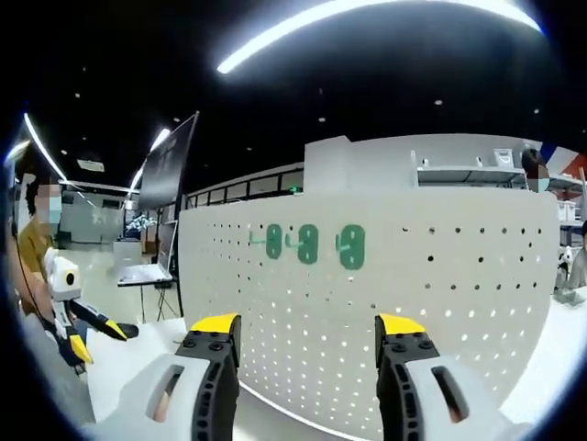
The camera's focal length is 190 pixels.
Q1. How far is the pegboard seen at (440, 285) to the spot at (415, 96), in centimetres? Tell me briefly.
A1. The 3D distance between the pegboard seen at (440, 285) and the spot at (415, 96) comes to 250.6 cm.

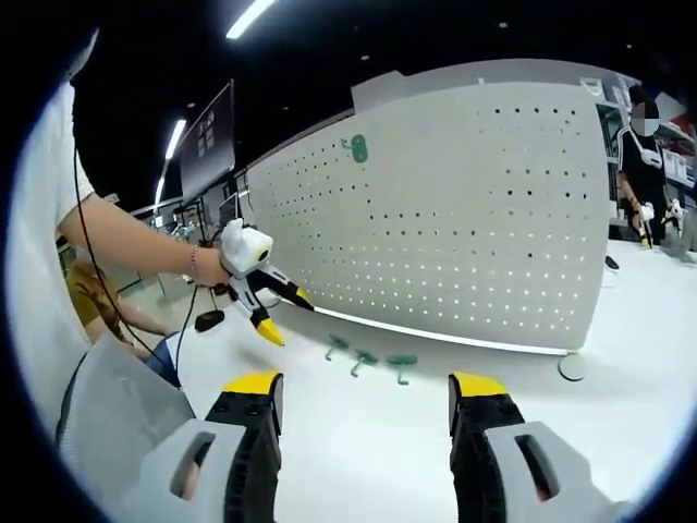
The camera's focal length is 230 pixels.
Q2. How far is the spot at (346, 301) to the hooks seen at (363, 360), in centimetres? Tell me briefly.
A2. The 3D distance between the spot at (346, 301) and the hooks seen at (363, 360) comes to 14.3 cm.

